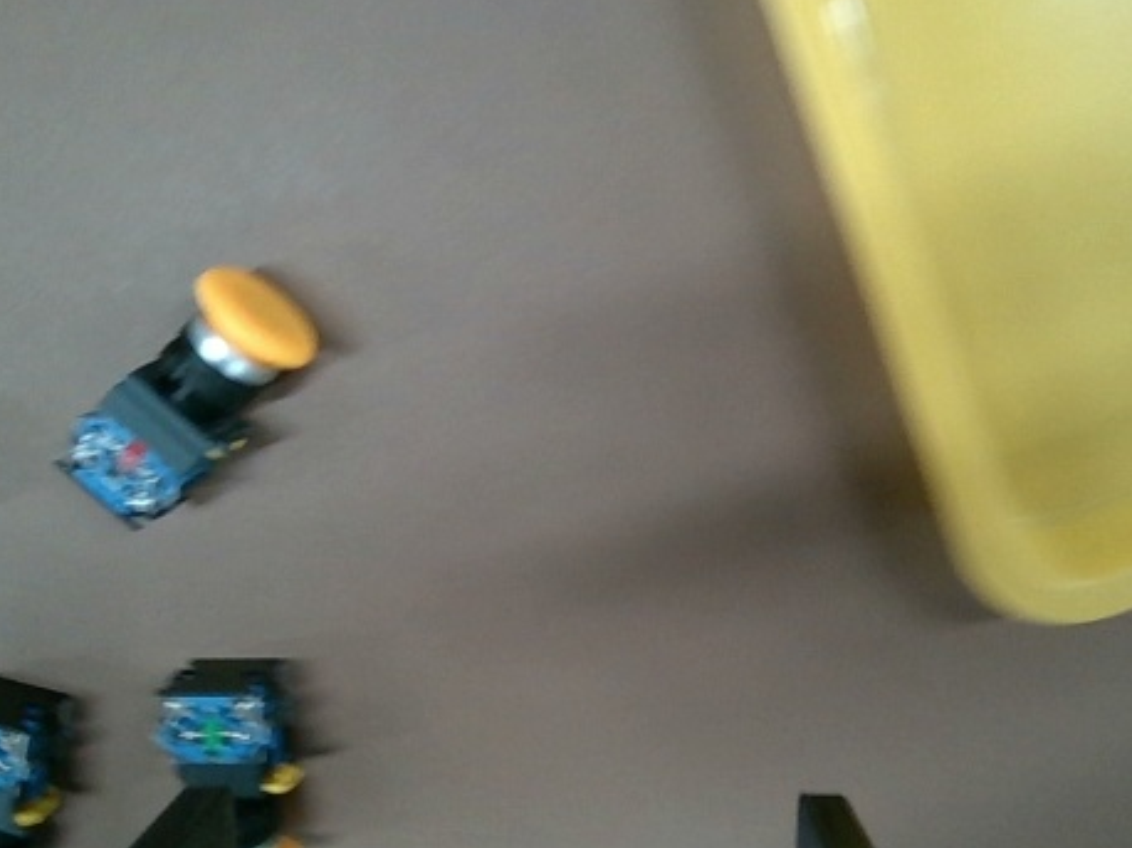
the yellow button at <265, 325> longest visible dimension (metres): 0.040
